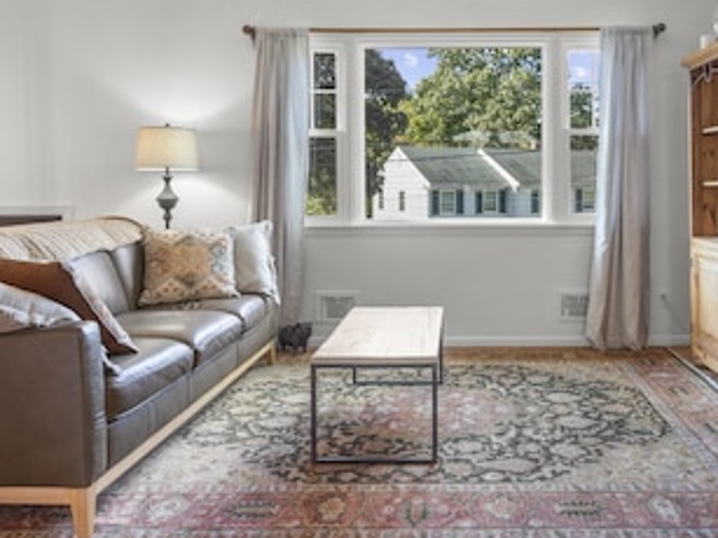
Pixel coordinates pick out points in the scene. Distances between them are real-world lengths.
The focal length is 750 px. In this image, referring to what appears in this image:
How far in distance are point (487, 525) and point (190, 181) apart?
3486 mm

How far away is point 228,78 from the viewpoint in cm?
513

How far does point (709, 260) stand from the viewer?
4.04m

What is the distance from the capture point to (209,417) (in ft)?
12.2

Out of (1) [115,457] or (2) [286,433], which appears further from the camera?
(2) [286,433]

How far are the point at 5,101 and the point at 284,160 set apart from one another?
6.45ft

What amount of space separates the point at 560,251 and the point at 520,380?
116 centimetres

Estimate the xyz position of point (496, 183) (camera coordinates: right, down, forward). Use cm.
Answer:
(96, -59, 507)

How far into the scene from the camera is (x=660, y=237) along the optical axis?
4.83 metres

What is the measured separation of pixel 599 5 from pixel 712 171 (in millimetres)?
1345

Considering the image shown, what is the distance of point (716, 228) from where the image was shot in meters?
4.32

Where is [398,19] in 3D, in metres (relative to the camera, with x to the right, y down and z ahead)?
(0.27, -1.68, 4.93)

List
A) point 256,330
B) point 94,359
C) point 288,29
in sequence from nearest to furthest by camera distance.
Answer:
1. point 94,359
2. point 256,330
3. point 288,29

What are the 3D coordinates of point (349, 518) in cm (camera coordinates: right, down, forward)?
(-1, 80, 259)

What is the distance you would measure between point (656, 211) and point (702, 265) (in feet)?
2.43

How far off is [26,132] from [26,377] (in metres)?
3.33

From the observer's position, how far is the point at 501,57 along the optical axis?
16.3ft

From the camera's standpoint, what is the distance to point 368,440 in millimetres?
3279

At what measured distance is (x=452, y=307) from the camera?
511 centimetres

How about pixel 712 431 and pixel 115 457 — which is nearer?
pixel 115 457

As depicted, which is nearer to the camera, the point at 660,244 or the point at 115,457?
the point at 115,457

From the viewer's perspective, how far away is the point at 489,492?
2707mm

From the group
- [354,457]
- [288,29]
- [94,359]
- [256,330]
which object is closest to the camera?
[94,359]
